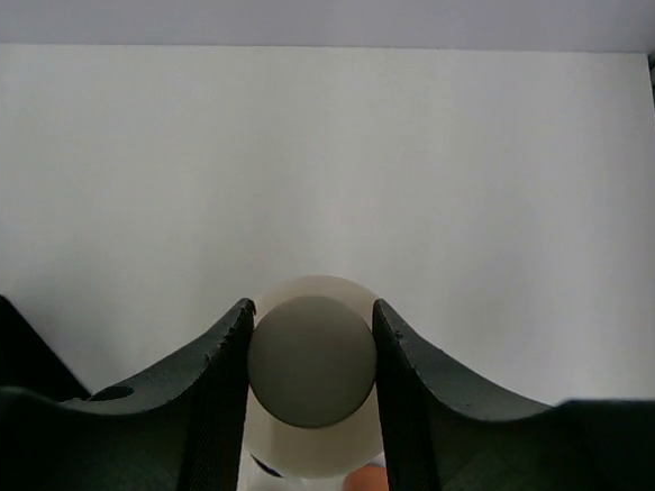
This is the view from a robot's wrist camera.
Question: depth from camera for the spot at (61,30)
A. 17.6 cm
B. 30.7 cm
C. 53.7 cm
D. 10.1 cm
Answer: C.

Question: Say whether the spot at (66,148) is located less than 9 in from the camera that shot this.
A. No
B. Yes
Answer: A.

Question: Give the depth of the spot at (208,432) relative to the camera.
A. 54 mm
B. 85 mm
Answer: B.

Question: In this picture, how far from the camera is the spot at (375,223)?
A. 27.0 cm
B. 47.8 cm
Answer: B.

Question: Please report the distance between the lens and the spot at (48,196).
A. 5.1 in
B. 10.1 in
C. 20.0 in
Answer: C.

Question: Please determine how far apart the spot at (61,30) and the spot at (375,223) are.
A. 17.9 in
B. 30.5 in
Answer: A.

